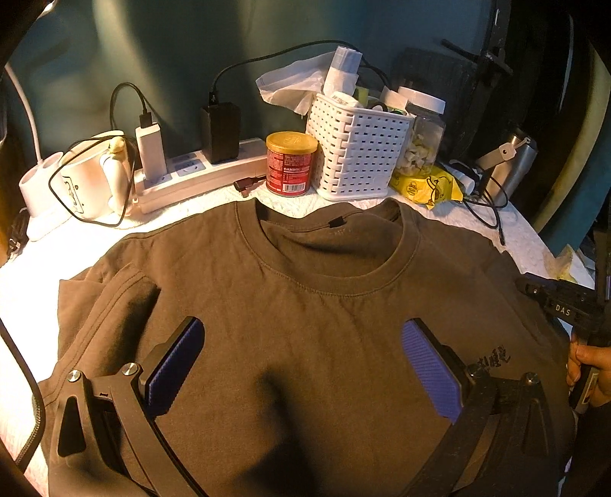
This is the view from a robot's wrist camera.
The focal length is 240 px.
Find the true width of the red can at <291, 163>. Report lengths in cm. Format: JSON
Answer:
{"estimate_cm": 5.0}
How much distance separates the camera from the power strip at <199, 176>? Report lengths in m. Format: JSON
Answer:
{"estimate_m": 0.231}
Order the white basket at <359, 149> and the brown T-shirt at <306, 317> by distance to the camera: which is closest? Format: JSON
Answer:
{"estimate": "brown T-shirt"}
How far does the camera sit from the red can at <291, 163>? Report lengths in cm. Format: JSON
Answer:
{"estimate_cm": 23.4}
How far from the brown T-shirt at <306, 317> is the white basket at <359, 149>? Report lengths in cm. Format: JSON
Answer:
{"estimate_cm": 17.4}
